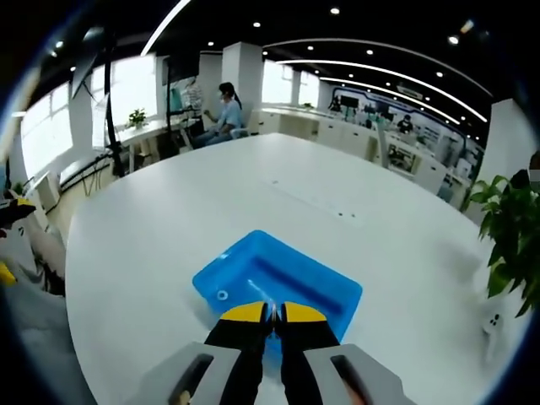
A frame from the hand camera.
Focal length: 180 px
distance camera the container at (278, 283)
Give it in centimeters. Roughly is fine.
Relative to the camera, the container at (278, 283) sits at a depth of 24 cm.
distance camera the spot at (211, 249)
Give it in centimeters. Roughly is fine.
Relative to the camera, the spot at (211, 249) sits at a depth of 28 cm.
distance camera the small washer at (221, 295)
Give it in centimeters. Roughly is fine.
Relative to the camera, the small washer at (221, 295) sits at a depth of 22 cm.
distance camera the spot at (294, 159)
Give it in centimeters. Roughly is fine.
Relative to the camera, the spot at (294, 159) sits at a depth of 66 cm.
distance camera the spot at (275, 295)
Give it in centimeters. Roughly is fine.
Relative to the camera, the spot at (275, 295) sits at a depth of 23 cm.
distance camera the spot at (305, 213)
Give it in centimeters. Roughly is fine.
Relative to the camera, the spot at (305, 213) sits at a depth of 38 cm.
